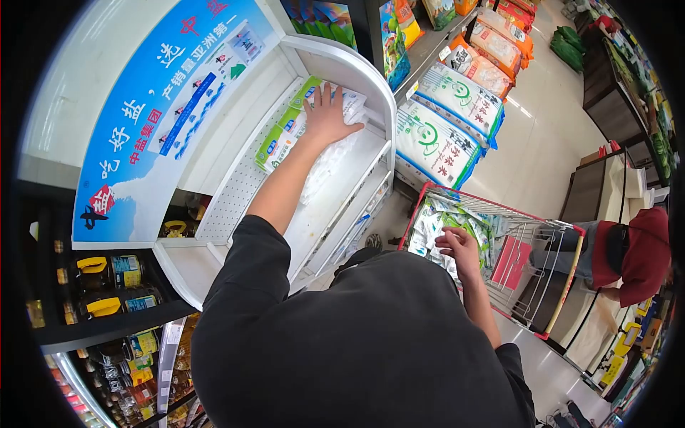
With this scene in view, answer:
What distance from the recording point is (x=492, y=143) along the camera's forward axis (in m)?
0.964

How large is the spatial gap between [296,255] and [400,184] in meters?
1.043

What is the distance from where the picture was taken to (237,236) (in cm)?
36.1

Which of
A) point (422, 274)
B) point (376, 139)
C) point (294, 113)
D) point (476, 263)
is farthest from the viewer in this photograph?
point (376, 139)

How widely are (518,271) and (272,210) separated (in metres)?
1.051

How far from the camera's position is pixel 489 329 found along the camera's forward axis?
0.373 metres

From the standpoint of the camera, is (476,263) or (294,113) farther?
(294,113)

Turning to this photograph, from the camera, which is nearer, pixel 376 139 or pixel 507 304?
pixel 376 139

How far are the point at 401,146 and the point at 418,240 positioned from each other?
457 mm

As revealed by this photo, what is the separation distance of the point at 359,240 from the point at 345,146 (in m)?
1.019

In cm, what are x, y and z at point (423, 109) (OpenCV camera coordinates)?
(37.3, -55.9, 99.0)

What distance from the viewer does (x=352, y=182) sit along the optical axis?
2.036 ft

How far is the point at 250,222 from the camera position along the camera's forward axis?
38.3 centimetres

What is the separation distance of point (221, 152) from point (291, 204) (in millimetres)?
264

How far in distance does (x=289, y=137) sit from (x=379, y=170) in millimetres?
485

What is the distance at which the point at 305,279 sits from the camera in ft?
2.869

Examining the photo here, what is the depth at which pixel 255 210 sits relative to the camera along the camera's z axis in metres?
0.388

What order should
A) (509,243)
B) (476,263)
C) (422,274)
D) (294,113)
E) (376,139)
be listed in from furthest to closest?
1. (509,243)
2. (376,139)
3. (294,113)
4. (476,263)
5. (422,274)

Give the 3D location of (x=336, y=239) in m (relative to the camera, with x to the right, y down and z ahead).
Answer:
(-0.060, 0.095, 0.947)

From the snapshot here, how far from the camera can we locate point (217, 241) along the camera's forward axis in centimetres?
60.8

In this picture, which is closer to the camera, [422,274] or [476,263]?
[422,274]

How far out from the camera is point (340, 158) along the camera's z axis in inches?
23.52

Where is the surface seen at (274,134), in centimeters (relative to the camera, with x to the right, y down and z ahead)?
(-20.7, -22.8, 54.2)
